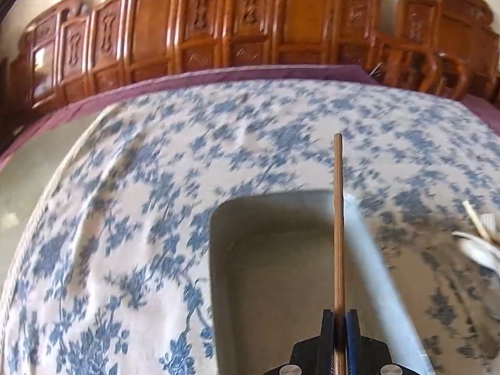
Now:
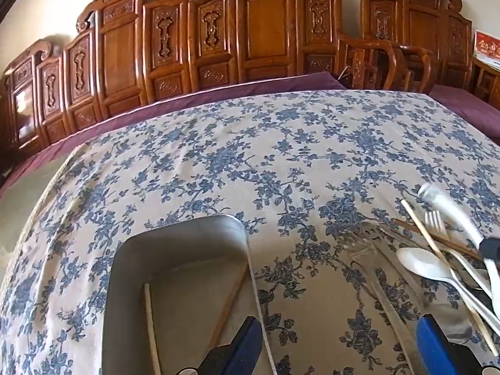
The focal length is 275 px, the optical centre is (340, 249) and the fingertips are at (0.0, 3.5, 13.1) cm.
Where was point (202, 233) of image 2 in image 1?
[299, 205]
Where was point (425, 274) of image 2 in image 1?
[483, 263]
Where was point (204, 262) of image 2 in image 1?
[292, 233]
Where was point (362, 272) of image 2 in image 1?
[436, 257]
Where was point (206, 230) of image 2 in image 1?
[305, 203]
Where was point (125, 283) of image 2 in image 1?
[216, 249]
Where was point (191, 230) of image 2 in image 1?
[290, 201]
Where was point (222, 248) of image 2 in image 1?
[315, 221]
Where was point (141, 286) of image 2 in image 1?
[225, 253]
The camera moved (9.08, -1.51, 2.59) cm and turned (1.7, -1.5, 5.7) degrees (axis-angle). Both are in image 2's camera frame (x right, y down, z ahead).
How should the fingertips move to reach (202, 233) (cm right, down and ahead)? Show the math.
Same point in image 1: (299, 205)
Lens distortion: too large to triangulate
Depth by eye ≈ 21.5 cm
Right of the camera ≈ -11.9 cm
Down from the camera ≈ -1.4 cm
Offset = (right, down, depth) − fingertips = (-11.9, -1.4, 21.5) − (0.0, 3.5, 13.1) = (-11.9, -4.9, 8.4) cm
If I closed now, would that point be between the fingertips? no
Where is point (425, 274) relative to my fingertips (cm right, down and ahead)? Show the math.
Same point in image 1: (483, 263)
Lens distortion: too large to triangulate
Depth by eye ≈ 24.2 cm
Right of the camera ≈ 7.8 cm
Down from the camera ≈ 2.2 cm
Offset = (right, down, depth) − fingertips = (7.8, 2.2, 24.2) − (0.0, 3.5, 13.1) = (7.8, -1.3, 11.1) cm
If I closed now, would that point be between the fingertips? no
